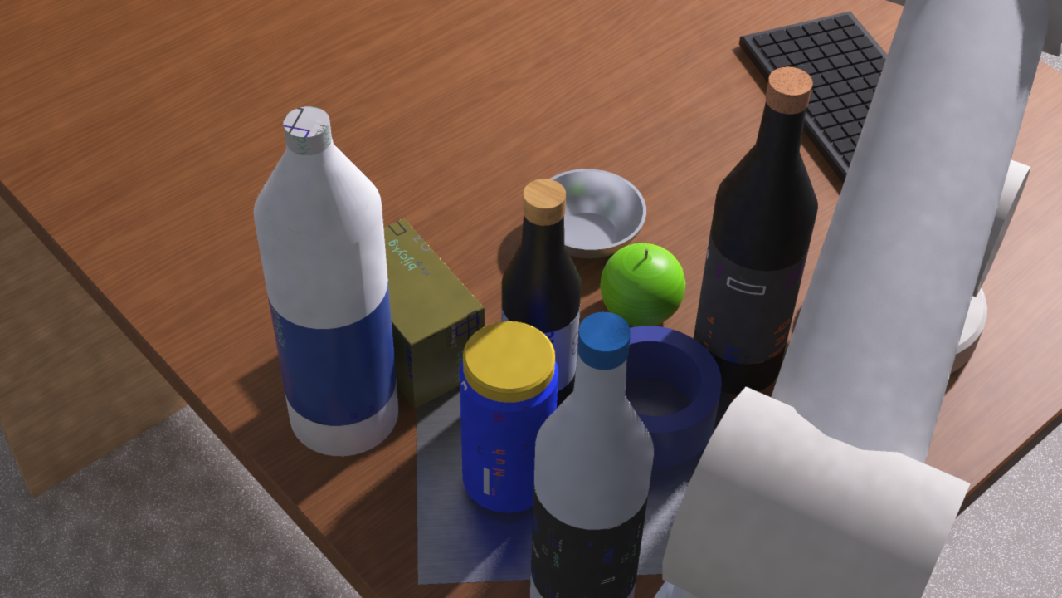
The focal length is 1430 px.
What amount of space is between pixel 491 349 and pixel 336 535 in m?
0.201

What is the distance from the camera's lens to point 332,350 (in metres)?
1.037

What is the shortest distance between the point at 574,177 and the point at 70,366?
1.085 m

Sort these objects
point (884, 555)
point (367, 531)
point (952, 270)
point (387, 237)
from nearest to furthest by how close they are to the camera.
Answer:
point (884, 555) < point (952, 270) < point (367, 531) < point (387, 237)

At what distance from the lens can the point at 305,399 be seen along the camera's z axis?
108.8 cm

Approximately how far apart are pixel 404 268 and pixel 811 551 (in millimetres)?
562

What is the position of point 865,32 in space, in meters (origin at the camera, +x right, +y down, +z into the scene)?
(0.348, -0.276, 1.485)

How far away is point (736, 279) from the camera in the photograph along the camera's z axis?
42.72 inches

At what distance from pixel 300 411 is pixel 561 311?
220 mm

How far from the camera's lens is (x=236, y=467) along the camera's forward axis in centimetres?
225.7

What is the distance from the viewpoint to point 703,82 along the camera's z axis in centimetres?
144.9

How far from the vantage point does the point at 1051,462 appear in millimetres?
2293

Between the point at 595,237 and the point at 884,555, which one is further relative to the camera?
the point at 595,237

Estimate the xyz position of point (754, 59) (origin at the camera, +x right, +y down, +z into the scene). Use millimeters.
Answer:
(229, -245, 1462)

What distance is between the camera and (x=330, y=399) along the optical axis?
1.079 metres

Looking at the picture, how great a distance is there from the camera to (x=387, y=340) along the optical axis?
1.075 m

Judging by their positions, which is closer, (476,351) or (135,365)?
(476,351)
